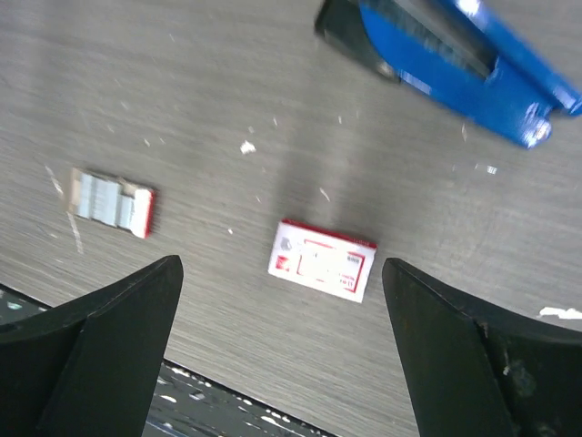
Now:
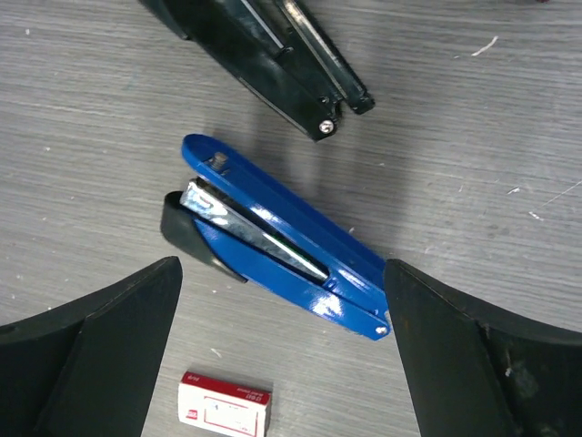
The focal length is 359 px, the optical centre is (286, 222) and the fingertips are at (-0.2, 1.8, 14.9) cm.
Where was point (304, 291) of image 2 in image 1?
[464, 91]
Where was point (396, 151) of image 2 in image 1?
out of view
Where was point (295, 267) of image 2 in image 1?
[456, 61]
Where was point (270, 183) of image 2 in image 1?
out of view
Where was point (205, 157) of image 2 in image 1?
out of view
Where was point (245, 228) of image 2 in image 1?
[410, 18]
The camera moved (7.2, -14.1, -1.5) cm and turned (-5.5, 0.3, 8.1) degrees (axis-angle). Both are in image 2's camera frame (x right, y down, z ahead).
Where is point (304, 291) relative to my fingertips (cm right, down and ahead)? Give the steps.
In image 1: (464, 91)
Lens distortion: small
Corrected for the turn = (464, 91) rotated by (5.5, -0.3, -8.1) degrees = (446, 26)
Shift in y = 26 − 291 = -265 px
Pixels from centre = 26 − 222 = -196 px
Depth = (focal length × move down − pixels from centre × move ahead) / shift = (359 × (-14.1) − (-196) × (-1.5)) / (-265) = (-5061.9 − 294) / (-265) = -5355.9 / (-265) = 20.2 cm
Right of the camera = (x − centre x) × depth / focal length = (304 − 286) × 20.2 / 359 = 1.0 cm
Down from the camera = (y − centre y) × depth / focal length = (291 − 222) × 20.2 / 359 = 3.9 cm
From the fingertips = (right, down, depth) − fingertips = (1.0, 3.9, 20.2) − (-0.2, 1.8, 14.9) = (1.2, 2.1, 5.3) cm
Would closing now pinch that exact spot? no
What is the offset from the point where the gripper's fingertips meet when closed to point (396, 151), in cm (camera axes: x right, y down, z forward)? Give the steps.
In image 1: out of view, so can't triangulate
Estimated depth ≈ 19.0 cm
Right of the camera = (x − centre x) × depth / focal length = (396 − 286) × 19.0 / 359 = 5.8 cm
Down from the camera = (y − centre y) × depth / focal length = (151 − 222) × 19.0 / 359 = -3.8 cm
From the fingertips = (right, down, depth) − fingertips = (5.8, -3.8, 19.0) − (-0.2, 1.8, 14.9) = (6.0, -5.6, 4.1) cm
Would closing now pinch that exact spot? no
